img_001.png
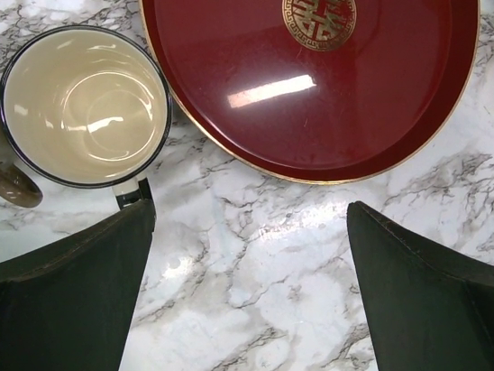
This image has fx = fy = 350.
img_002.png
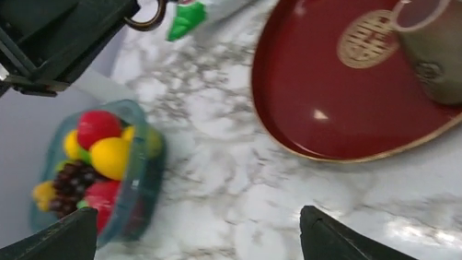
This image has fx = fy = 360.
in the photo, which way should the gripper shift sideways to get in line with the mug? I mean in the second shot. right
